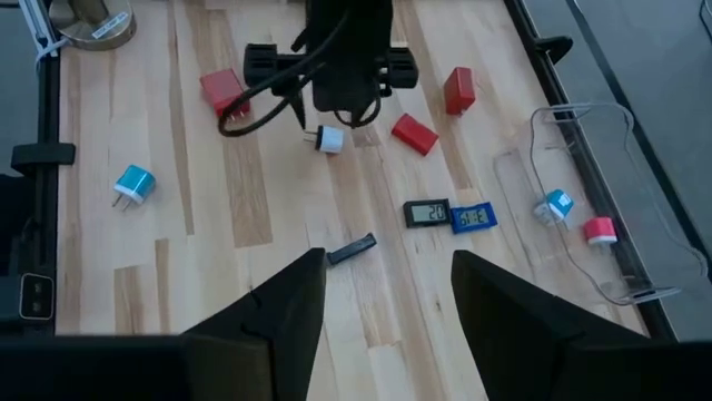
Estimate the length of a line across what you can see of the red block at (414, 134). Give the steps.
Physical size ≈ 6.3 cm
Edge pixels: (396, 121), (431, 146)
Size in the image = sqrt((431 - 396)^2 + (146 - 121)^2) = 43 px
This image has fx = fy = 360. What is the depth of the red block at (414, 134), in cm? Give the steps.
Distance = focal length * physical size / size in the image = 360 * 6.3 / 43 = 52.7 cm
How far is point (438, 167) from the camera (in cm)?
53.3
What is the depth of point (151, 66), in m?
0.495
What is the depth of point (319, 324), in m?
0.095
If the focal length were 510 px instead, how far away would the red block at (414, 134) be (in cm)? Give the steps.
Distance = focal length * physical size / size in the image = 510 * 6.3 / 43 = 74.7 cm
